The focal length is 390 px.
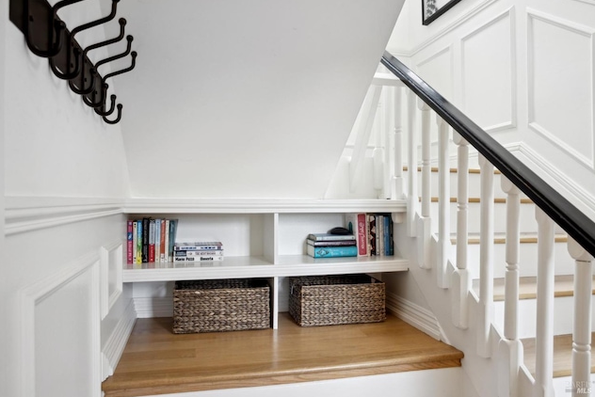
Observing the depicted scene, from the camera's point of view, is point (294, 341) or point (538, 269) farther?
point (294, 341)

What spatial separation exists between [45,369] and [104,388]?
513 mm

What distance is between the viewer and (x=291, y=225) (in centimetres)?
208

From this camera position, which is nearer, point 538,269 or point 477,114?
point 538,269

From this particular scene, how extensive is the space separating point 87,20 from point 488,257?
1.36 metres

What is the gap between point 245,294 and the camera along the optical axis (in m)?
1.66

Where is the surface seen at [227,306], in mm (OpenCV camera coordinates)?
(-299, 460, 1655)

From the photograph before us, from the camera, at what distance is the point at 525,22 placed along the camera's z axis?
1.99 m

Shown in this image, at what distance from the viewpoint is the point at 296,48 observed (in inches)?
52.1

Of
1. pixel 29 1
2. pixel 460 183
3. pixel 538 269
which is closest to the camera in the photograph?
pixel 29 1

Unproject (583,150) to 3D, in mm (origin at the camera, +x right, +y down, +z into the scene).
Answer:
(1274, -212, 1728)

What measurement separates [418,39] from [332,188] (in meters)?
1.50

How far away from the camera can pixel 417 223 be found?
65.8 inches

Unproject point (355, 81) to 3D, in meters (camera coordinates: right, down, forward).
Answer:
(0.22, -0.45, 1.48)

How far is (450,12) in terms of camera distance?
2.60 metres

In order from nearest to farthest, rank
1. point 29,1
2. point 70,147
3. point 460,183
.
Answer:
point 29,1, point 70,147, point 460,183

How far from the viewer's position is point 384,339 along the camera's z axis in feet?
5.13

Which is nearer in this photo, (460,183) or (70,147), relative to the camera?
(70,147)

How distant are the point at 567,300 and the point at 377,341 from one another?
0.73 m

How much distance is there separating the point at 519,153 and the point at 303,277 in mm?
1296

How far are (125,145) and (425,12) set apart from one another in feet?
7.70

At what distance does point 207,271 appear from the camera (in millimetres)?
1599

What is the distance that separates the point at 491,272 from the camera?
4.19 feet
